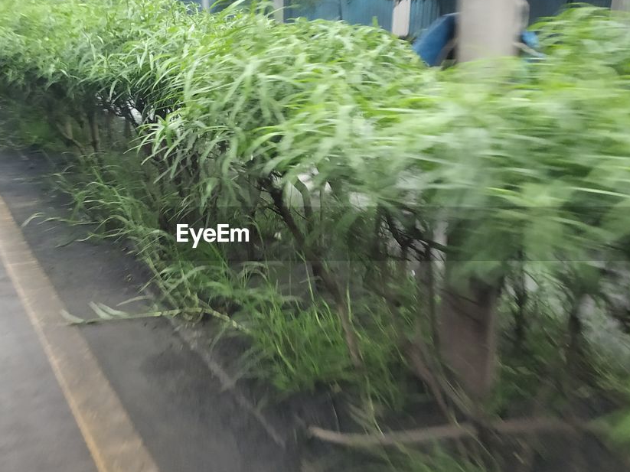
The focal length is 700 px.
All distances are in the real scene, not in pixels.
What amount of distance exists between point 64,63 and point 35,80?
0.96 m

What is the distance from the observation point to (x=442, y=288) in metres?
2.30

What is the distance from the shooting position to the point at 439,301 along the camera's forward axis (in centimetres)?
253

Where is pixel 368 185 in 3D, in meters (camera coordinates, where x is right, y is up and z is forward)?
(0.13, 0.12, 1.73)

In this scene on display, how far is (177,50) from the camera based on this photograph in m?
3.57

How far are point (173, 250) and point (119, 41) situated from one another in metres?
1.49

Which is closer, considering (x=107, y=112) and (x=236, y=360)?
(x=236, y=360)

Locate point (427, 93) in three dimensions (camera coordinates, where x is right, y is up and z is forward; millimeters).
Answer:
(311, 394, 1946)

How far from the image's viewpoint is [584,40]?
6.68ft

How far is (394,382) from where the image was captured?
9.16 feet

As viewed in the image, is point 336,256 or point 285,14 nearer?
point 336,256

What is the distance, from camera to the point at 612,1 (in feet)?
13.4

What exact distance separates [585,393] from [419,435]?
0.56 m

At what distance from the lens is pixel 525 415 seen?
2.42 meters

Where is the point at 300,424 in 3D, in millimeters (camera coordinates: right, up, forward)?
(-57, -741, 2764)

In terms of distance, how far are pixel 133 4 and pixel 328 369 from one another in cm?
351

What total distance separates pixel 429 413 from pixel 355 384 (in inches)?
12.9

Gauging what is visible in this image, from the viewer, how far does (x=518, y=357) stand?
8.27 ft

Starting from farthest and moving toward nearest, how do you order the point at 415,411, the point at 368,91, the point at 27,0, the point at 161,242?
the point at 27,0 > the point at 161,242 > the point at 415,411 > the point at 368,91

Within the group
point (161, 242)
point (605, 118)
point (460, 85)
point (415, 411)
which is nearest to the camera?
point (605, 118)

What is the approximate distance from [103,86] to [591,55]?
2929 mm

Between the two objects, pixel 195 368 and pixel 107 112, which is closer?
pixel 195 368

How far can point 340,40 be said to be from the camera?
270 centimetres
